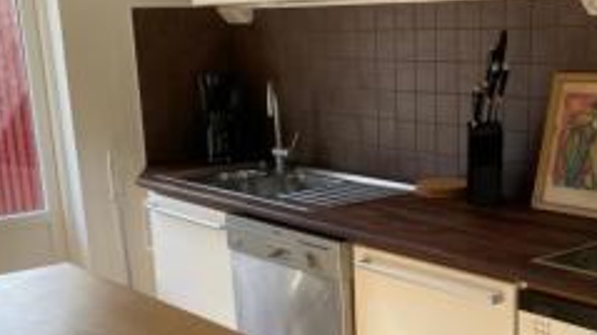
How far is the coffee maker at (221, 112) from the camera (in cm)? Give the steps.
Edge pixels: (220, 71), (224, 164)
Real size ~ 39.2 cm
Apparent size = sqrt((224 - 220)**2 + (164 - 71)**2) = 93 px
Focal length ~ 950 px
Depth = focal length * real size / apparent size = 950 * 39.2 / 93 = 400.4 cm
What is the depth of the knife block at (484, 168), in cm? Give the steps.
Edge pixels: (485, 121), (484, 206)
Real size ~ 25.6 cm
Apparent size = sqrt((485 - 484)**2 + (206 - 121)**2) = 85 px
Depth = focal length * real size / apparent size = 950 * 25.6 / 85 = 286.1 cm
